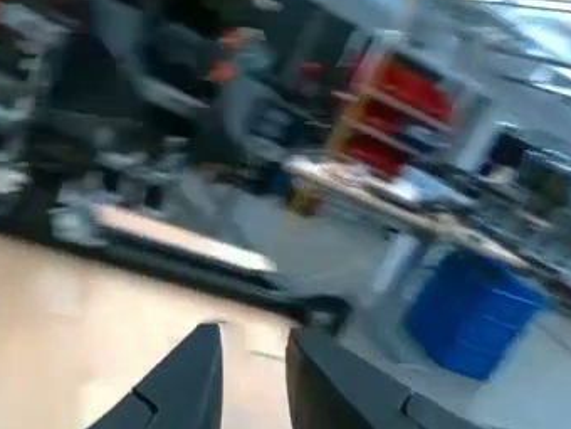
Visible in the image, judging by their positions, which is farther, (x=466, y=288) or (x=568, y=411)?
(x=568, y=411)

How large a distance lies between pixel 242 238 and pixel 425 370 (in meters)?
1.332

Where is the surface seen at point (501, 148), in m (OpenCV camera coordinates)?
(1.901, -0.574, 5.297)

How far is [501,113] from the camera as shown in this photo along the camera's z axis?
5395mm

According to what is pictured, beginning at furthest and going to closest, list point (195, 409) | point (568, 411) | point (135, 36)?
point (568, 411) → point (135, 36) → point (195, 409)

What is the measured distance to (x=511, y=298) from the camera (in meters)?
3.176

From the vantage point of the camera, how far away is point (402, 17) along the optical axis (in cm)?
508.7

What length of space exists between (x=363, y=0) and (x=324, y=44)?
0.913 meters

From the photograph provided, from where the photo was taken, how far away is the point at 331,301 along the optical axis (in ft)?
2.472

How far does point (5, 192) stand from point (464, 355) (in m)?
3.104

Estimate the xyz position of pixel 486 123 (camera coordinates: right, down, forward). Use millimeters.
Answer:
(1763, -800, 5284)

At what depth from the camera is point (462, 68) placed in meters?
5.303

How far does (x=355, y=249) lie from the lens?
4.597 metres

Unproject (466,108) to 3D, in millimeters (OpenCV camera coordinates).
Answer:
(1577, -933, 5246)

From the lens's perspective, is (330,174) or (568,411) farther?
(568,411)

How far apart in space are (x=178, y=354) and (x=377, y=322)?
3279 mm

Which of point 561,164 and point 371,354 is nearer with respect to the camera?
point 371,354

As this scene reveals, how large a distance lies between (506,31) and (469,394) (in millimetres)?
3446

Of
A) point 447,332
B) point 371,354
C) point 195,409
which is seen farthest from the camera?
point 447,332

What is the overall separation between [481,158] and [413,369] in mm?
2833

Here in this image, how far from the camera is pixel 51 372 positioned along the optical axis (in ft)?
1.348

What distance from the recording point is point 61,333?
0.461 meters

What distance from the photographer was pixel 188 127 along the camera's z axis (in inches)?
12.22
